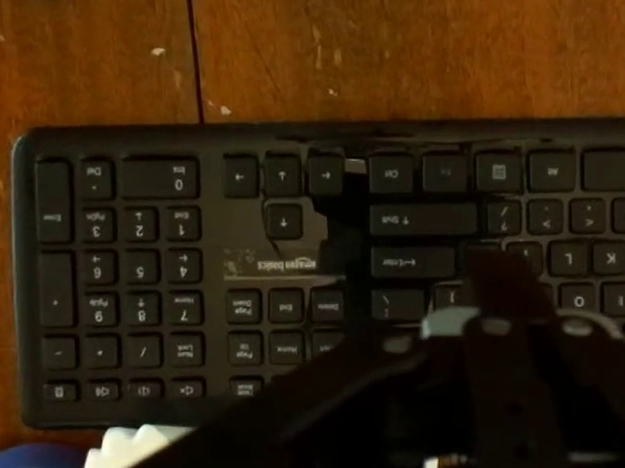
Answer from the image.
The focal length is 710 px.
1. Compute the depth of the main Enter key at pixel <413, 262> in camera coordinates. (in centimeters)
31.4 centimeters
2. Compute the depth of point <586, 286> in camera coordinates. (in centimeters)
30.9 centimeters
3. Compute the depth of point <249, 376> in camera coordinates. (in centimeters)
32.5 centimeters
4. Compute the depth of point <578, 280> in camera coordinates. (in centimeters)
31.2 centimeters
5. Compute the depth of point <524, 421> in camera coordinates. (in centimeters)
9.3 centimeters
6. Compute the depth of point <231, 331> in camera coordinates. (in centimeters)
32.3 centimeters
